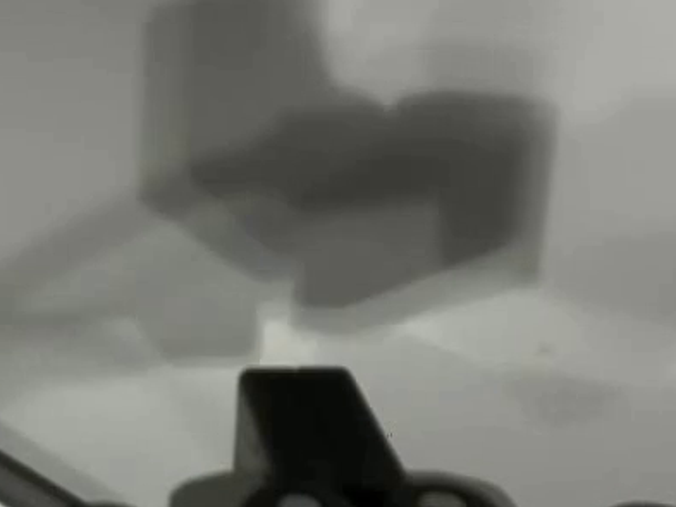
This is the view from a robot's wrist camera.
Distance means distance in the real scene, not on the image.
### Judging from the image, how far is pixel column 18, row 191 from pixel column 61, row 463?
4.3 cm.

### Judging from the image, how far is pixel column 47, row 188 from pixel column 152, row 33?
2.6 cm.

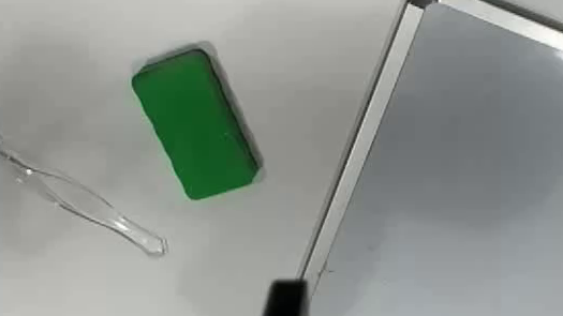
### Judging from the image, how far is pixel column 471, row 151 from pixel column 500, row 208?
5.2 cm.

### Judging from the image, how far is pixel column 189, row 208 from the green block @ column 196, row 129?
7.7 cm.

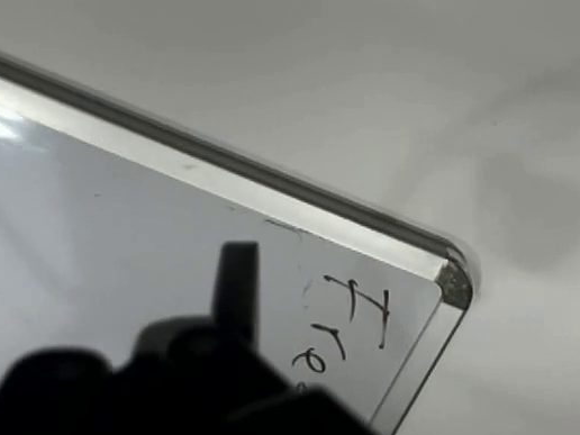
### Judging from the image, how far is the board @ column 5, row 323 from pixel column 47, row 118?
9.8 cm.

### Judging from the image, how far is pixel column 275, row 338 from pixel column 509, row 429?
11.9 cm.

